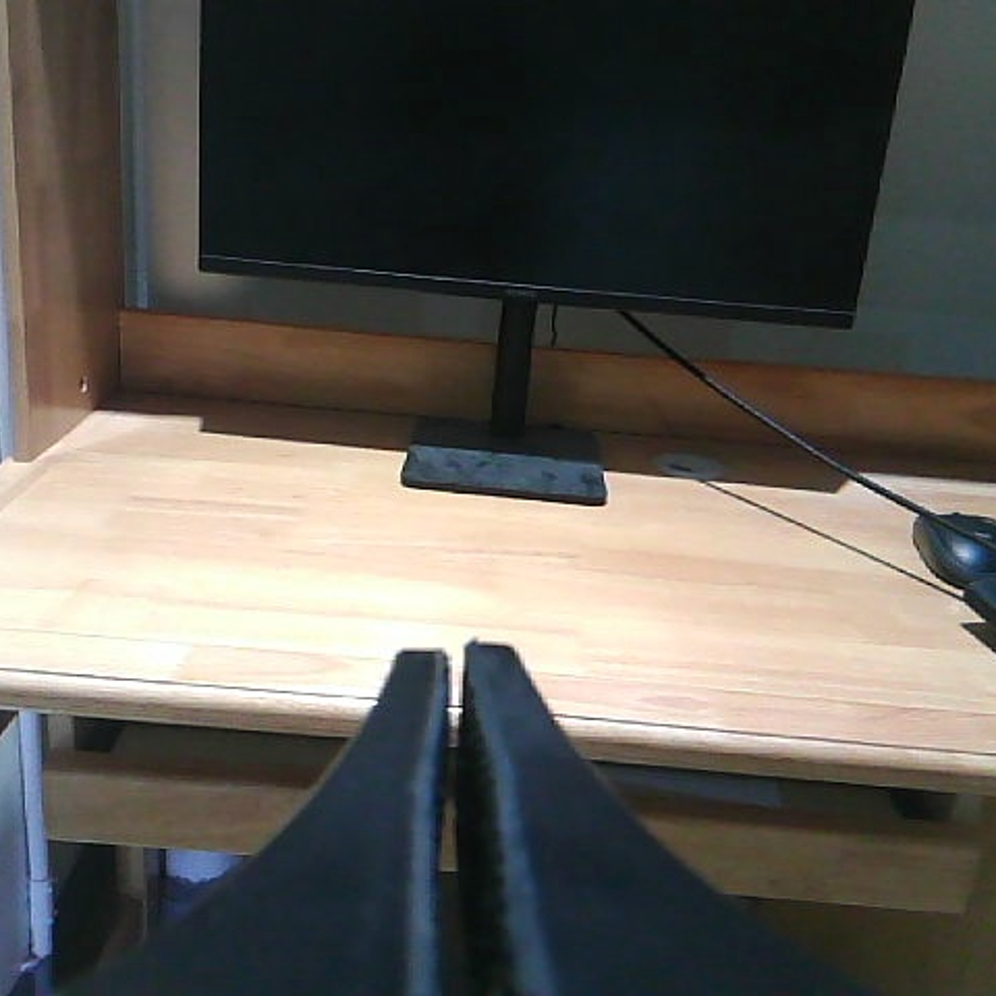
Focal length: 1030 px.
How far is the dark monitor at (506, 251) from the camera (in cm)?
84.3
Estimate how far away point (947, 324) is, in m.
1.06
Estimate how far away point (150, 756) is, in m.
0.58
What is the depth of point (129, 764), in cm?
58.1
